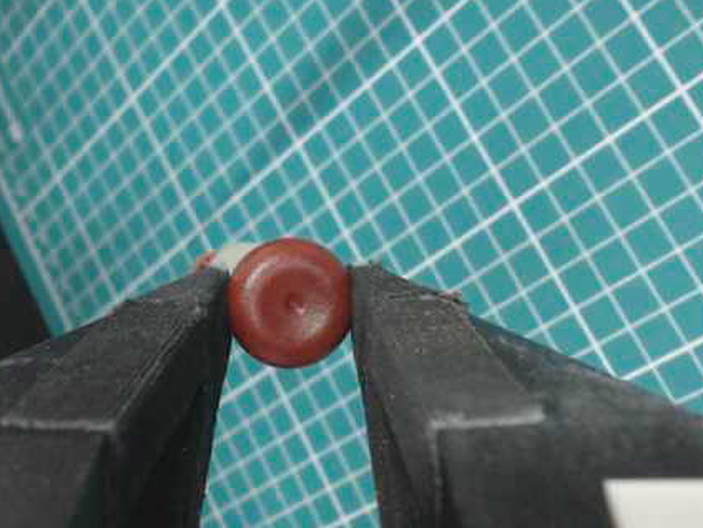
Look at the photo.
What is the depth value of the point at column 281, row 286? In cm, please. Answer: 14.9 centimeters
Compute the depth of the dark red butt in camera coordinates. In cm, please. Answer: 15.0 centimeters
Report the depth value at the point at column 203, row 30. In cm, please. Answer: 33.0 centimeters
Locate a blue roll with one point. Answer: no blue roll in this image
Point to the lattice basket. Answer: not found
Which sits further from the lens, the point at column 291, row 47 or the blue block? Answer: no blue block in view
